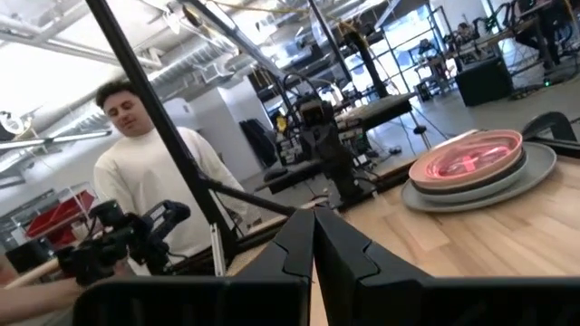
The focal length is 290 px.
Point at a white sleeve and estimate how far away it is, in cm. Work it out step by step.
Position in the image: (111, 189)
Opposite edges: (98, 196), (124, 183)
Size in the image = √((124 - 98)² + (196 - 183)²) = 29 px
Actual size ≈ 10.0 cm
Depth = focal length × actual size / size in the image = 290 × 10.0 / 29 = 100.0 cm
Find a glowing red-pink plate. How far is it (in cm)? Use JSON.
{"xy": [474, 158], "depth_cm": 57.1}
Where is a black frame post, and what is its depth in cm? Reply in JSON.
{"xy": [184, 159], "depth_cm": 76.4}
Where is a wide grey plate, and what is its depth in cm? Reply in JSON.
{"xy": [540, 164], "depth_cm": 49.8}
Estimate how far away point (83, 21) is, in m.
3.307
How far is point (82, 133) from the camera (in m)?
4.638
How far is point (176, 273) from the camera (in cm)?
89.3
